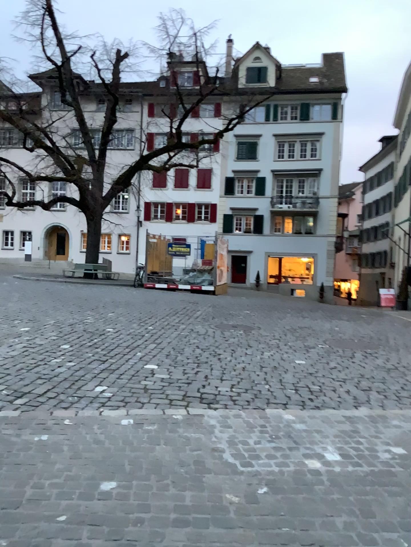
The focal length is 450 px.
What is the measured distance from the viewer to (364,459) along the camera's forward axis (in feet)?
10.3

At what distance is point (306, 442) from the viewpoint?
3.38 m

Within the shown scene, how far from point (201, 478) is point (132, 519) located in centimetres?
55

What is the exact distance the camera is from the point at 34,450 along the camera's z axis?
2.97 metres

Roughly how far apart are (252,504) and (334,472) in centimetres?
73

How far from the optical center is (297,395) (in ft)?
14.8

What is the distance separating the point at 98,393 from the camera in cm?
434

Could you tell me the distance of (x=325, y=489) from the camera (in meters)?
2.69

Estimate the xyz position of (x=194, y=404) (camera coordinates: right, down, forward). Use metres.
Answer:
(-0.09, 1.27, 4.18)

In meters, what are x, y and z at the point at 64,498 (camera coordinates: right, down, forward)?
(-0.75, 1.23, 2.40)

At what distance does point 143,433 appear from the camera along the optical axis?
3355mm

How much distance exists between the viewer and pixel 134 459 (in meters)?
2.91

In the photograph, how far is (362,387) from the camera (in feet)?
15.9

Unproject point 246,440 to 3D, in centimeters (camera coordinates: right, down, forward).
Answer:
(31, 128, 335)
